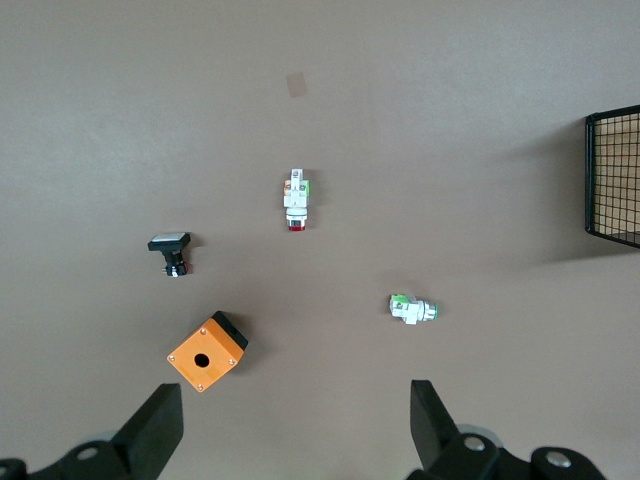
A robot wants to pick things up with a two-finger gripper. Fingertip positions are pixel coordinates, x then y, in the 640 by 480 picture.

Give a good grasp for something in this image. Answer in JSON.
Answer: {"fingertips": [[279, 198], [317, 199]]}

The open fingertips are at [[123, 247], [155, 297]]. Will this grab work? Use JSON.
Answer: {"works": false, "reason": "misses"}

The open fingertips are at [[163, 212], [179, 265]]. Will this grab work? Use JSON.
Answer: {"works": false, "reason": "slips"}

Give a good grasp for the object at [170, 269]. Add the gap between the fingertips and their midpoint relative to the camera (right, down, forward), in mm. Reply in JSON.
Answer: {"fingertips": [[142, 236], [197, 258]], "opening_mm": 86, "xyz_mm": [-223, 5, 565]}

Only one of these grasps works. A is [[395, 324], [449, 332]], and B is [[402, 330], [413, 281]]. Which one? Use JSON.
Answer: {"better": "B", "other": "slips"}

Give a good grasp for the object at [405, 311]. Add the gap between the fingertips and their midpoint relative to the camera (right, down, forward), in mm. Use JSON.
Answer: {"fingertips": [[406, 326], [417, 286]], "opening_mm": 62, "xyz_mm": [128, 90, 560]}

